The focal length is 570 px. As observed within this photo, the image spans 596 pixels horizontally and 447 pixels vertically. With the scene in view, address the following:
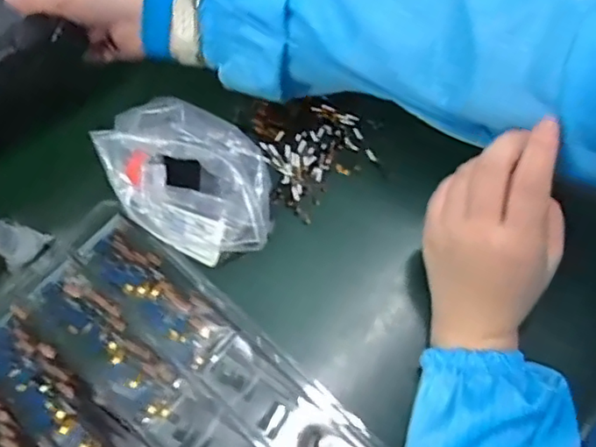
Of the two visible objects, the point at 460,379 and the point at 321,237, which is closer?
the point at 460,379

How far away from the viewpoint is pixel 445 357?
333 mm

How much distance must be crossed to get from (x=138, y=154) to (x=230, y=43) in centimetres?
10.1

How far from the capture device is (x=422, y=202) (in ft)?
1.343

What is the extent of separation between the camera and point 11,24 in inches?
15.62

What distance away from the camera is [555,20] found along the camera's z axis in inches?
11.10

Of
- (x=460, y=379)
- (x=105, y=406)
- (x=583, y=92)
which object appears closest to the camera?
(x=583, y=92)

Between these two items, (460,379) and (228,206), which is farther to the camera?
(228,206)

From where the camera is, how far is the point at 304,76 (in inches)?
14.82

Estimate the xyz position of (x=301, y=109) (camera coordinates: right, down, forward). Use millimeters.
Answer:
(4, -92, 454)

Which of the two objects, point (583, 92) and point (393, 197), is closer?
point (583, 92)

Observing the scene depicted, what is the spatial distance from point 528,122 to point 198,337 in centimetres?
24.8

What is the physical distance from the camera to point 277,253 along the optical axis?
409mm

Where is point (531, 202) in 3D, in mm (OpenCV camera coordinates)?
(120, -11, 283)

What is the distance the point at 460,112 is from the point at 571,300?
0.549ft

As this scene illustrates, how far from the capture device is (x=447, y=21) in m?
0.308

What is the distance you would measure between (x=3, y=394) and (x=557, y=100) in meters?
0.376

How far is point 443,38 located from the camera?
310 mm

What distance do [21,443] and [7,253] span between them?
0.118m

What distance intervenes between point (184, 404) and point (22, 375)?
0.348 feet

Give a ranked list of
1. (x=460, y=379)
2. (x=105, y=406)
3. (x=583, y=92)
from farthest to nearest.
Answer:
(x=105, y=406) → (x=460, y=379) → (x=583, y=92)

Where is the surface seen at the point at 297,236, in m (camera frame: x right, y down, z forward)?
(0.001, 0.008, 0.414)

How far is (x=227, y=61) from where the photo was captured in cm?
36.7
